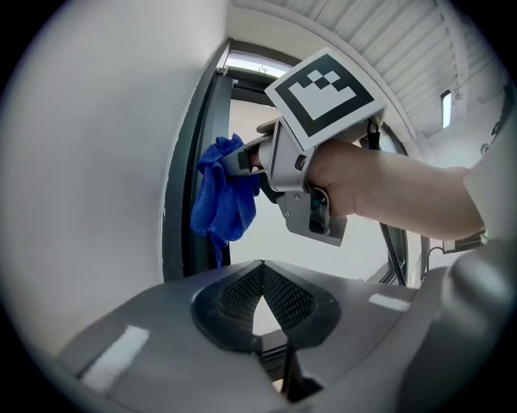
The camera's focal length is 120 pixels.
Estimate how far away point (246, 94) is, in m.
0.345
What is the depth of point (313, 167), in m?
0.110
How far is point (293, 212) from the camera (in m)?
0.131
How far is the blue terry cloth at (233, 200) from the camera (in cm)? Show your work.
Actual size ≈ 7.3 cm
Edge pixels: (197, 197), (254, 203)
Apparent size = √((254 − 197)² + (203 − 197)²) = 57 px
Depth = focal length × actual size ÷ apparent size = 120 × 7.3 ÷ 57 = 15.4 cm
